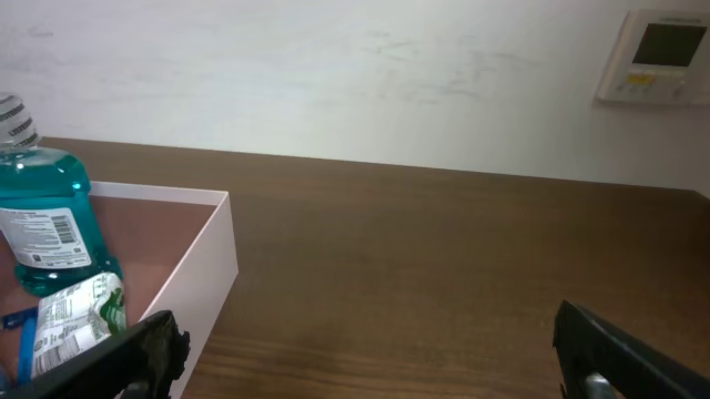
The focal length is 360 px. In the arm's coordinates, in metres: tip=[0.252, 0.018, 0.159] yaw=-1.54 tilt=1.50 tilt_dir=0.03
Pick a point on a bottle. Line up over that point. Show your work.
Bottle: at (48, 220)
Going straight down, the gripper lands: below the picture
Error right in the picture: about -0.226 m
Error up in the picture: about 0.159 m
Picture right, in the arm's axes = (cos(yaw), sin(yaw)) = (cos(-1.54), sin(-1.54)) = (0.031, -1.000)
Picture up, in the arm's axes = (-sin(yaw), cos(yaw)) = (1.000, 0.031)
Move = error right * picture right + error up * picture up = -0.226 * (0.031, -1.000) + 0.159 * (1.000, 0.031) = (0.152, 0.231) m
Goal = tip + move = (0.252, 0.018) + (0.152, 0.231) = (0.404, 0.249) m
Distance to move = sqrt(0.152^2 + 0.231^2) = 0.277 m
Lined up already (within 0.02 m)? 0.277 >= 0.02, so no
